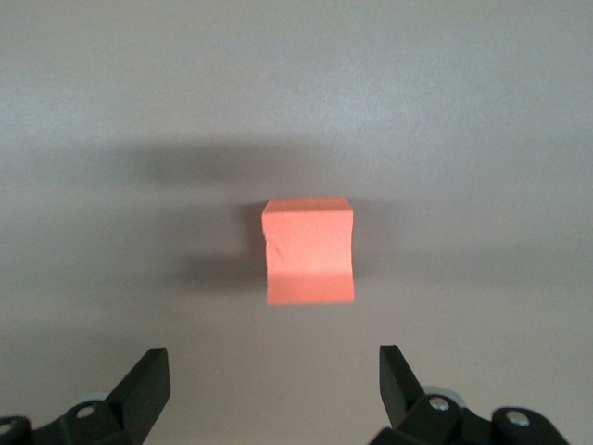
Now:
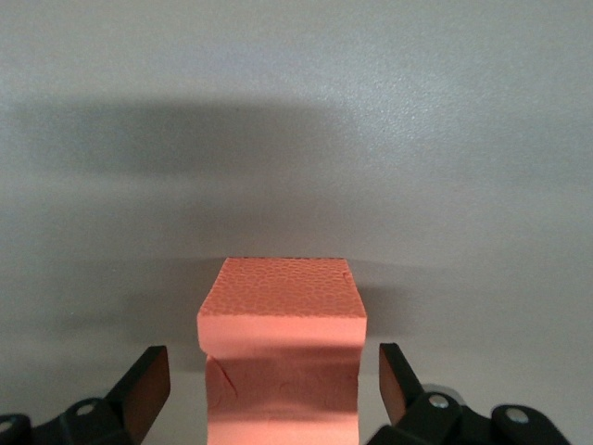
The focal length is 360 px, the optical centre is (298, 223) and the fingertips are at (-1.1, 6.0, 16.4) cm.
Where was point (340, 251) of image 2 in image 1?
[340, 192]
